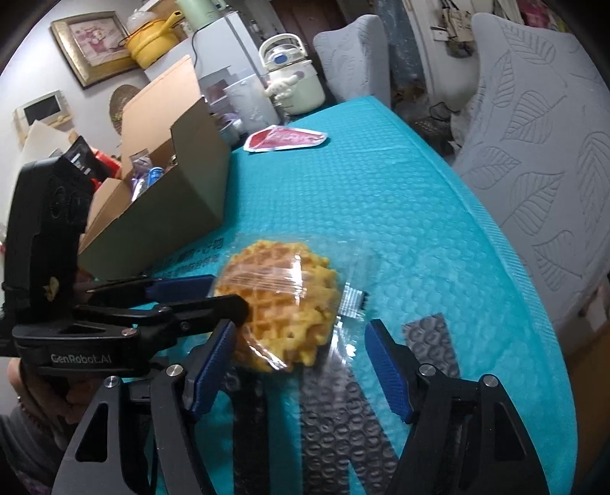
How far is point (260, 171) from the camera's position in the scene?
0.952 ft

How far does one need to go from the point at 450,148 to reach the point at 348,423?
5.305 ft

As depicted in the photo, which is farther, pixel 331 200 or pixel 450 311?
pixel 331 200

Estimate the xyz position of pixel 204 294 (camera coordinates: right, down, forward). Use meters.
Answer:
(-0.076, 0.028, 0.175)

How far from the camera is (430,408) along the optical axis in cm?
5.3

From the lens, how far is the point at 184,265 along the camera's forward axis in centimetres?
23.1

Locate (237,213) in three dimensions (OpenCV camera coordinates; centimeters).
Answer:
(-6.9, -5.1, 25.0)

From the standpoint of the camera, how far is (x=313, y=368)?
121 mm

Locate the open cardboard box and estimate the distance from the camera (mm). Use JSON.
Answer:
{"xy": [172, 213], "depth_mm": 217}

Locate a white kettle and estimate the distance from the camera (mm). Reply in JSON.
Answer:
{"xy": [294, 84], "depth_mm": 354}

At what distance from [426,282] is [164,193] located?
0.23 meters

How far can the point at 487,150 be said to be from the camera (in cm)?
30.6

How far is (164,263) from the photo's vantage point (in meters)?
0.25

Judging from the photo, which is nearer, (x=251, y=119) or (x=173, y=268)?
(x=173, y=268)

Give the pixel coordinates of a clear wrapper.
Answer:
[282,297]

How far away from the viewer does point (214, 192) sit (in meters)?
0.25

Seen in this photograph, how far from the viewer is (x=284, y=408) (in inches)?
4.37

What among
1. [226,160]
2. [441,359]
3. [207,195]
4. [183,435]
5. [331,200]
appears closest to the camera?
[183,435]

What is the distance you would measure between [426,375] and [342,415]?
5.3 centimetres

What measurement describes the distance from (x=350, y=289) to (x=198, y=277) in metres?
0.12
